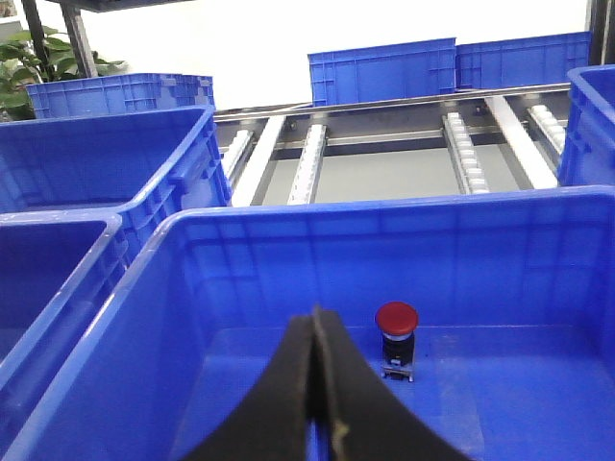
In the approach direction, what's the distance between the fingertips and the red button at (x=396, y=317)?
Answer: 11.0in
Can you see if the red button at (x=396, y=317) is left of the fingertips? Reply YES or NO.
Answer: NO
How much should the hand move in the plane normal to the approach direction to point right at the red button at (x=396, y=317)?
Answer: right by 3.1in, then down by 6.6in
